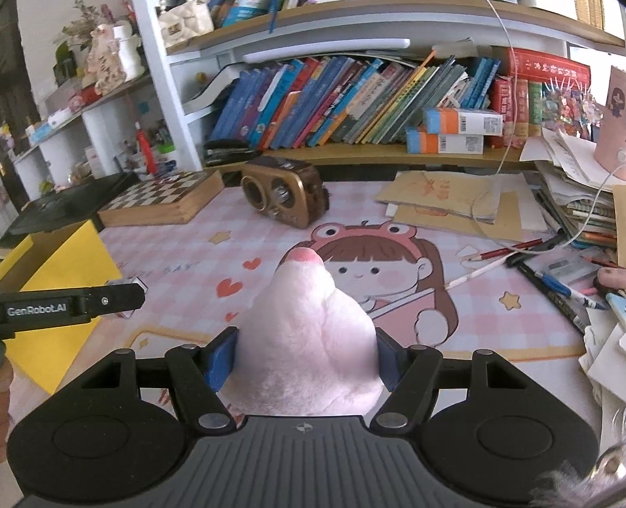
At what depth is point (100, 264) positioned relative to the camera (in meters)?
0.344

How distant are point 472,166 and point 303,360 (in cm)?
50.5

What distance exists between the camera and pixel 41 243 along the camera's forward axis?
14.87 inches

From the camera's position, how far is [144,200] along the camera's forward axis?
0.530 metres

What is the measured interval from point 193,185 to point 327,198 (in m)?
0.278

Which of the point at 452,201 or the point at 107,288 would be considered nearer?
the point at 107,288

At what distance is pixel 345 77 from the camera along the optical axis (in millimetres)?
501

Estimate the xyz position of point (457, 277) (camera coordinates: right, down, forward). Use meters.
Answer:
(0.156, 0.025, 0.301)

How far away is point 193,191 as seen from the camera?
52.3cm

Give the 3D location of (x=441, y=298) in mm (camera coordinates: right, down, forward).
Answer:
(129, 44, 285)

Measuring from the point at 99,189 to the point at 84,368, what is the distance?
1.981ft

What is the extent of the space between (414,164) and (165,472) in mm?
569

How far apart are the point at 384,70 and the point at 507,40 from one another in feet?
0.978

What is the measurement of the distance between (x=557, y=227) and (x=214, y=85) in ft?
2.129

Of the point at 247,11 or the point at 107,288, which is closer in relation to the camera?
the point at 107,288

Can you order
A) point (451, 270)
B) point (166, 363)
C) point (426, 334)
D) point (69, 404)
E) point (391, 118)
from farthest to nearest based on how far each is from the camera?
1. point (391, 118)
2. point (451, 270)
3. point (426, 334)
4. point (166, 363)
5. point (69, 404)

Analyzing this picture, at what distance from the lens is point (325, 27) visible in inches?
19.37

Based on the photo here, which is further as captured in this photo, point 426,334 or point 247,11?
point 247,11

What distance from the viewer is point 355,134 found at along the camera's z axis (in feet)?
1.859

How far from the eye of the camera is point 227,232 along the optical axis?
45.5cm

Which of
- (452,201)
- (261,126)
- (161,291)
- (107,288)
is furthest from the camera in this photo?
(261,126)

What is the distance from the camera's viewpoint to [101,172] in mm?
800

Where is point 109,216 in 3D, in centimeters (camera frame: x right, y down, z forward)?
(-45.1, -8.7, 56.1)
